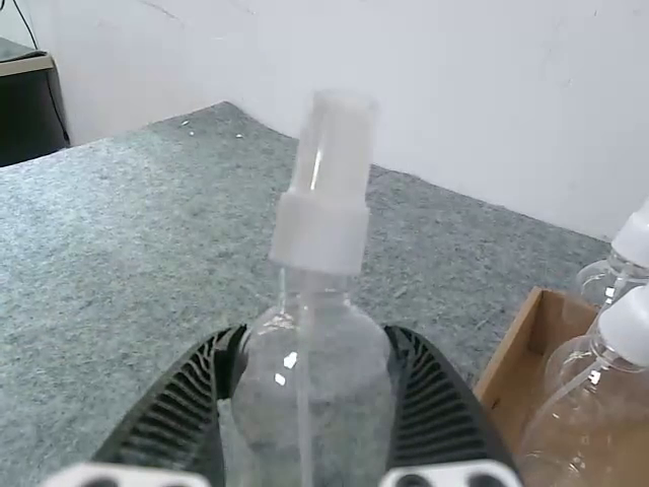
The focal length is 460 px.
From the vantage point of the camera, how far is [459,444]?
8.2 centimetres

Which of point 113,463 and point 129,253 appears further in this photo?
point 129,253

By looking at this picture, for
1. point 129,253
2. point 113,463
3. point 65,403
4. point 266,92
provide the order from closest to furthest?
point 113,463 → point 65,403 → point 129,253 → point 266,92

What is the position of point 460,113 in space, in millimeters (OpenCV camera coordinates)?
(115, -119, 415)

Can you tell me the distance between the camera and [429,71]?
416 millimetres

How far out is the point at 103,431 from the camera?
24.3 centimetres

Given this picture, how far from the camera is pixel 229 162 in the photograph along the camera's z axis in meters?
0.481

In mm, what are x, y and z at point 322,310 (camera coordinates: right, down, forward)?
(-3, 17, 116)

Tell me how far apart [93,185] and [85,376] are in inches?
9.33

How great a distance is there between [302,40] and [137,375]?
38.1cm

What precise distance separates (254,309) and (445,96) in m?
0.260

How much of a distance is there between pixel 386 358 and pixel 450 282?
22.4cm

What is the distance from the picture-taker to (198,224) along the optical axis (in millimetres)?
391

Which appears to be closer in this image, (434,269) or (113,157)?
(434,269)

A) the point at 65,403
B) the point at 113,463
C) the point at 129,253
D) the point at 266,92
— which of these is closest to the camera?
the point at 113,463

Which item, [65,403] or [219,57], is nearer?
[65,403]

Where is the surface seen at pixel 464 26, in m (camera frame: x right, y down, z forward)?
(0.109, -0.180, 0.381)

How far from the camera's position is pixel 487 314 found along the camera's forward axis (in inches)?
12.03

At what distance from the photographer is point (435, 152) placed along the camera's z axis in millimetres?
445

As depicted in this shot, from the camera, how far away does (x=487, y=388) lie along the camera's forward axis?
0.210 m

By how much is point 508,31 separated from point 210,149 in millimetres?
314

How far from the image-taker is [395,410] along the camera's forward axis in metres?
0.095

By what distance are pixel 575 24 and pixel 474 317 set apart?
22.6cm
